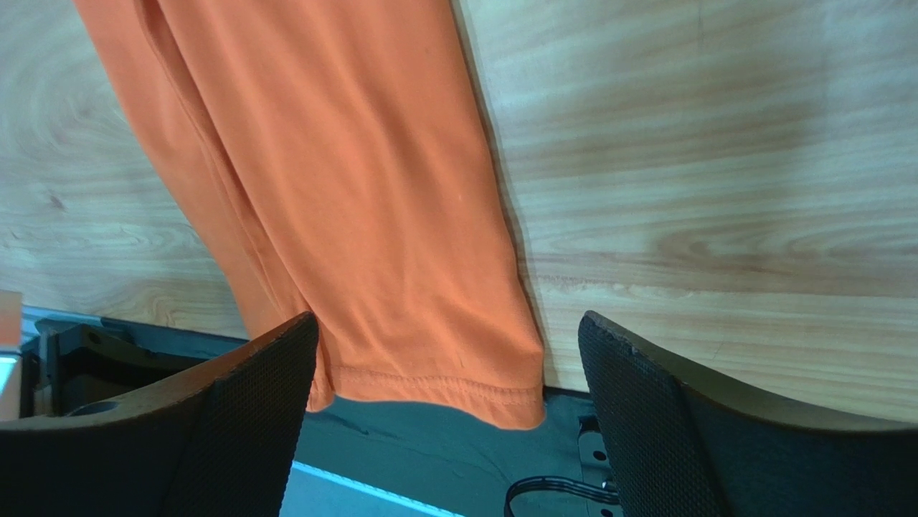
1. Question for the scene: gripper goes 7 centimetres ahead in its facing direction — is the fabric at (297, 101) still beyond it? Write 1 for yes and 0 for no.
1
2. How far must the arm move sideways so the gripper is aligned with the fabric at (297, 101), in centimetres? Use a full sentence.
Relative to the jaws, the side-to-side position of the fabric at (297, 101) is 6.8 centimetres left.
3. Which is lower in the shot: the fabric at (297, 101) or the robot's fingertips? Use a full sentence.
In the shot, the robot's fingertips appear lower than the fabric at (297, 101).
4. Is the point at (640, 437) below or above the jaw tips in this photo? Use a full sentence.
The point at (640, 437) appears below the jaw tips in the photo.
